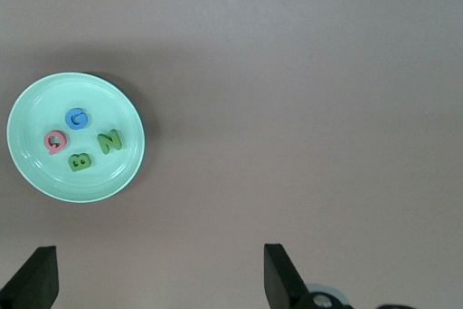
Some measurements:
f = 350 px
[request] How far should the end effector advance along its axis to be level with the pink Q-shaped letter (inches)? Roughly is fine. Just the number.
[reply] 14
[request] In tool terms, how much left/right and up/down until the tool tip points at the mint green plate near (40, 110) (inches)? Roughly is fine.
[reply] 8 left / 1 up
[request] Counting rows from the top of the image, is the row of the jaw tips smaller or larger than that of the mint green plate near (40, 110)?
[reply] larger
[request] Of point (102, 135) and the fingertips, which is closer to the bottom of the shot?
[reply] the fingertips
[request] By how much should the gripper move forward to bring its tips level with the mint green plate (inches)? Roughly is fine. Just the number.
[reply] 14
